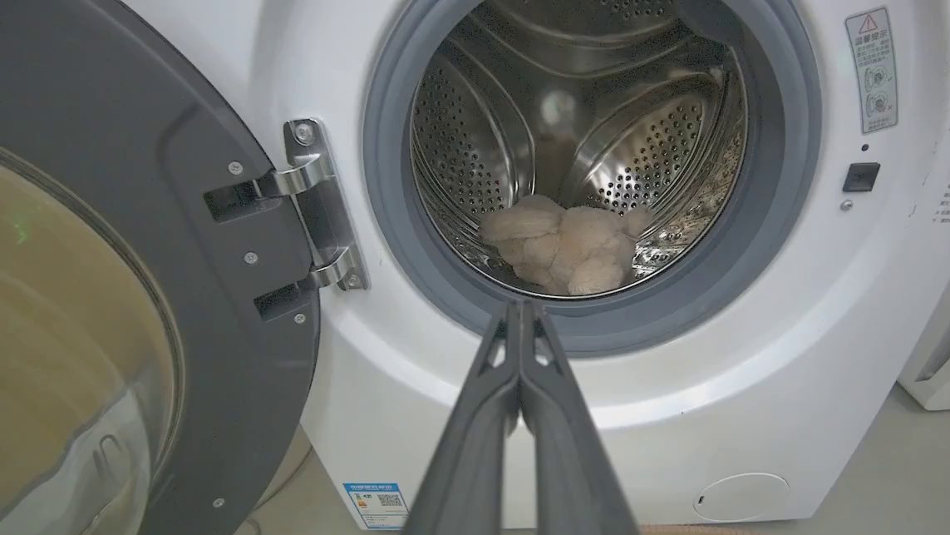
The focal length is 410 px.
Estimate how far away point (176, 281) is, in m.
0.24
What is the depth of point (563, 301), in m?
0.46
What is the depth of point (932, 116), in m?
0.26
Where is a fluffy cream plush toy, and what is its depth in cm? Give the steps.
Position in the image: (567, 248)
Endpoints: (481, 236), (634, 255)
Size in pixels = √((634 - 481)² + (255 - 236)²) = 154 px
Physical size ≈ 20.6 cm
Distance from the camera = focal length · physical size / size in pixels = 410 · 20.6 / 154 = 54.8 cm
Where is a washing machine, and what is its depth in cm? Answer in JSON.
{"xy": [168, 335], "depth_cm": 24.3}
